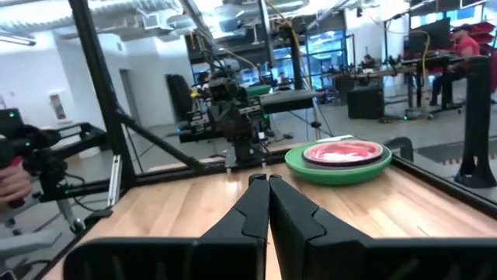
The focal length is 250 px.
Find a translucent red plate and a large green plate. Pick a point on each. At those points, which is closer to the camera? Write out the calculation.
Translucent red plate: at (342, 154), depth ≈ 61.5 cm
Large green plate: at (328, 177), depth ≈ 53.1 cm
Compare the depths: 53.1 < 61.5
Answer: large green plate
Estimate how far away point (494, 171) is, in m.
2.23
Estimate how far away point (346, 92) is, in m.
4.91
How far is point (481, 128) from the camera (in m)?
1.93
